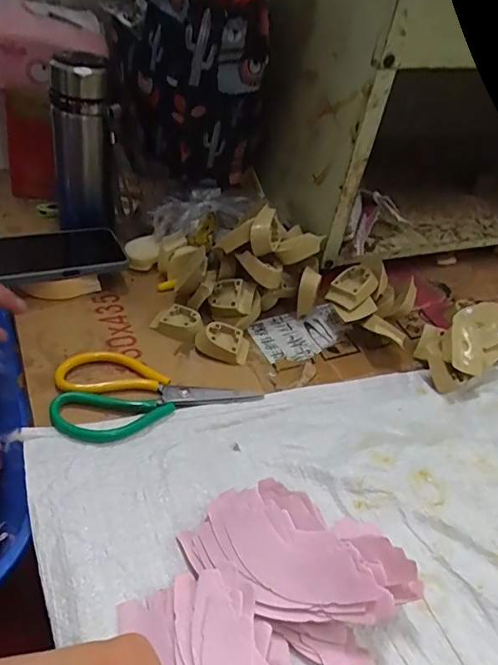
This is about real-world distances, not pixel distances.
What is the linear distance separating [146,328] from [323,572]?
1.040 feet

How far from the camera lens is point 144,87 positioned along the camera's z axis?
57.2 cm

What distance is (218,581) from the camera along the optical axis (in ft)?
1.085

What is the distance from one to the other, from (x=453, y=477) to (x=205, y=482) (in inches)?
8.47

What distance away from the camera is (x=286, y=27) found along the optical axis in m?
0.558

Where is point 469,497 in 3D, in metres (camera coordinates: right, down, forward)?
(0.186, 0.140, 0.424)

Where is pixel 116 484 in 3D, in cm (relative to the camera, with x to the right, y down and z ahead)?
(-11.0, 12.6, 39.5)

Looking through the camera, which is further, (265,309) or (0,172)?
(0,172)

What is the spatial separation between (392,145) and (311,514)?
640 mm

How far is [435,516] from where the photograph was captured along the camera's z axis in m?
0.414

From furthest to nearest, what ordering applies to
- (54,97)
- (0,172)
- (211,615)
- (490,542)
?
1. (0,172)
2. (54,97)
3. (490,542)
4. (211,615)

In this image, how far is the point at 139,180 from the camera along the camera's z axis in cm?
68.8

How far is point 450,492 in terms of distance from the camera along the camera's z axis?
0.427 m

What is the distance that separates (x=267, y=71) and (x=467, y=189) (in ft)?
1.195

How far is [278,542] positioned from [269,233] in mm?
315

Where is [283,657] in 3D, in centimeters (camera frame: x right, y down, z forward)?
(2.3, 21.5, 31.0)

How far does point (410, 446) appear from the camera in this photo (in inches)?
17.99

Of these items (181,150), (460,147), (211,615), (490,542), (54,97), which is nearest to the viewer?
(211,615)

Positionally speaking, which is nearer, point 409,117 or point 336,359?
point 336,359

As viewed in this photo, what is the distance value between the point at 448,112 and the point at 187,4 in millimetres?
501

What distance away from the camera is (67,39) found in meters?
0.603

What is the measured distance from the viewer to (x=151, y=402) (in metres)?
0.456

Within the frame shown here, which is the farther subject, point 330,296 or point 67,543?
point 330,296
